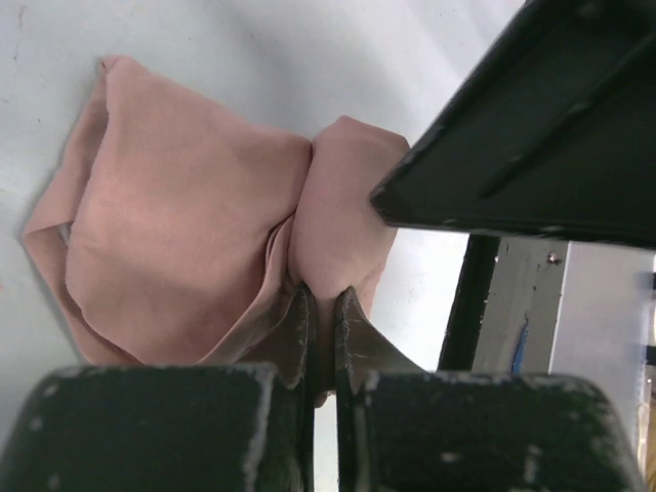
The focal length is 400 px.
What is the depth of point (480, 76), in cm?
10.2
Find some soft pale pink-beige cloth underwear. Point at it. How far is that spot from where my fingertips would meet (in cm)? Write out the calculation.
Where the fingertips would meet: at (326, 296), depth: about 14.9 cm
Soft pale pink-beige cloth underwear: at (199, 210), depth: about 13.2 cm
Ahead = object depth - fingertip depth = 13.2 - 14.9 = -1.7 cm
Right of the fingertips: about -4.2 cm
Down from the fingertips: about -3.0 cm
Distance = sqrt(ahead^2 + right^2 + down^2) = sqrt((-1.7)^2 + (-4.2)^2 + (-3.0)^2) = 5.4 cm
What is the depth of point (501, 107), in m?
0.104
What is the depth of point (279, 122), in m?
0.158
